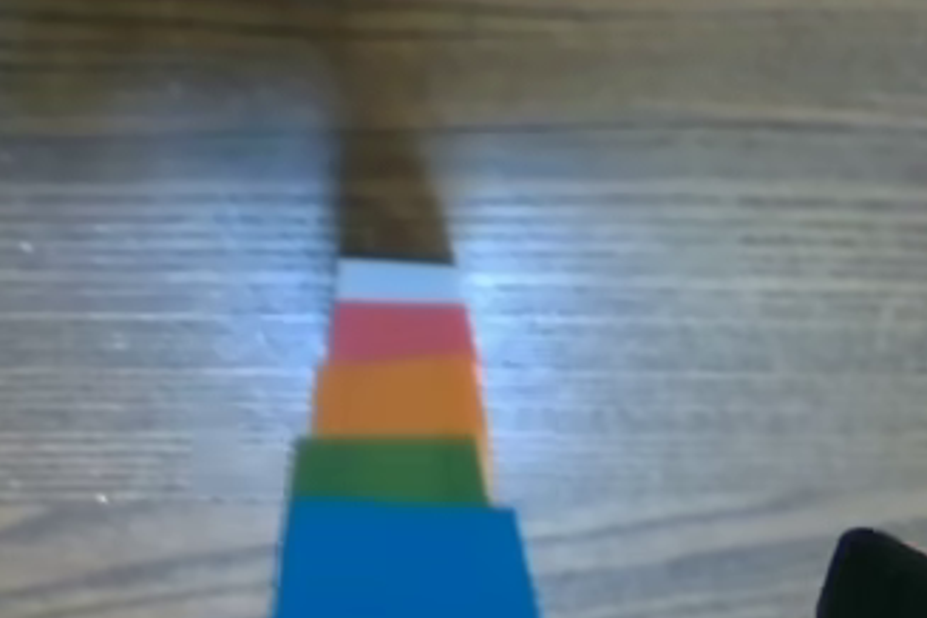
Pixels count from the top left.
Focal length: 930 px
Only counting the approach direction, the green cube seen at column 415, row 469 is forward of the fingertip plane by 21 mm.
Taken left-right from the claw, the small blue cube seen at column 415, row 568 is located 5 mm to the right.
The TCP must translate sideways to align with the green cube seen at column 415, row 469, by 5 mm to the right.
